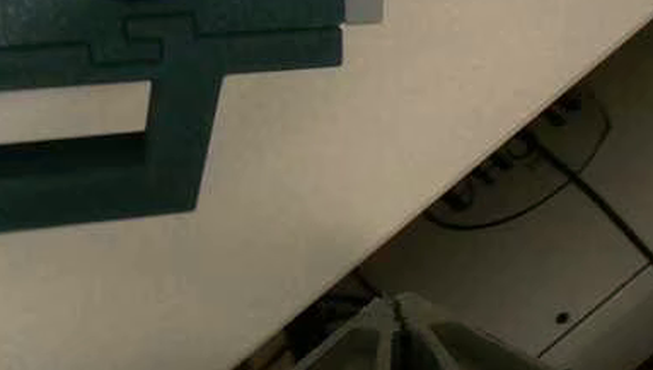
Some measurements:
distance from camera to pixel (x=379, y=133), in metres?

0.303 metres.

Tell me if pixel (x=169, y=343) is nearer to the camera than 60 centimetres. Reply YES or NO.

YES.

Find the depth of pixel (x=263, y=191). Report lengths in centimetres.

30.1 centimetres.

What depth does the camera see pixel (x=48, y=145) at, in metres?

0.202 metres.

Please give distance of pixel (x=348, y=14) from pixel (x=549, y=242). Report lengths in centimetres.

36.4 centimetres.

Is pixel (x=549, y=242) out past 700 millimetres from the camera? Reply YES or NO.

NO.

